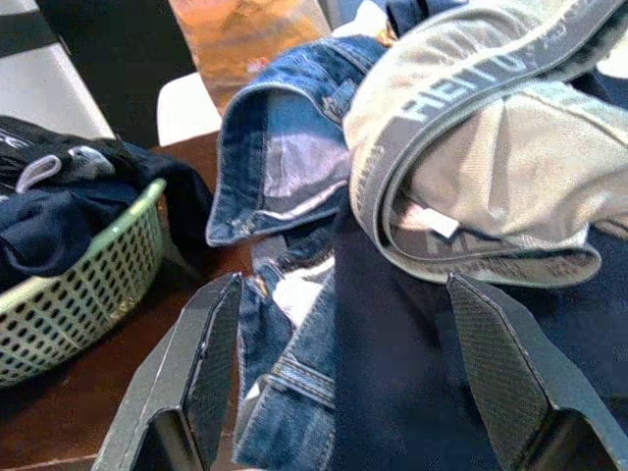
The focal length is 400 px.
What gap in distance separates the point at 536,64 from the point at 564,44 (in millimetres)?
23

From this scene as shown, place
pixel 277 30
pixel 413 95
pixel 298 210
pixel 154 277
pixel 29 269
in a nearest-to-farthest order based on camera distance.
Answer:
pixel 413 95
pixel 29 269
pixel 298 210
pixel 154 277
pixel 277 30

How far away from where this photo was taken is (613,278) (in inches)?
6.58

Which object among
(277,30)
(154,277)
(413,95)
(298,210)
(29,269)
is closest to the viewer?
(413,95)

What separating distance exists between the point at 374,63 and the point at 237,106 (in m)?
0.099

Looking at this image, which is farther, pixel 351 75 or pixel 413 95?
pixel 351 75

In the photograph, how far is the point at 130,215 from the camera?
0.316m

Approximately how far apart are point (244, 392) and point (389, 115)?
0.148 meters

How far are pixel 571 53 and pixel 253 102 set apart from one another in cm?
19.4

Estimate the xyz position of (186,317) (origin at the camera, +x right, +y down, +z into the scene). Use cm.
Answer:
(-2.8, 1.9, 8.8)

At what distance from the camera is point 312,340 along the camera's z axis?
193 millimetres

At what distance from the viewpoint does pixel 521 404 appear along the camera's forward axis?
73 millimetres

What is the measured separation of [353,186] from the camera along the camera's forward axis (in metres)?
0.175

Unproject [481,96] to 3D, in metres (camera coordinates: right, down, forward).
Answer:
(0.071, -0.057, 0.169)

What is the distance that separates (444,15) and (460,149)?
90 millimetres

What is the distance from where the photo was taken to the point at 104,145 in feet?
1.089

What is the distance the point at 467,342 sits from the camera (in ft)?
0.337

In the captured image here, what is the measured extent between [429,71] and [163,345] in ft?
0.531

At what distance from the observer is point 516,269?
6.82 inches

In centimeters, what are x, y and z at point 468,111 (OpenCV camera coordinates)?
(6.4, -5.0, 16.5)

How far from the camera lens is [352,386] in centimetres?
16.9

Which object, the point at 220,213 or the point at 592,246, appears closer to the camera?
the point at 592,246
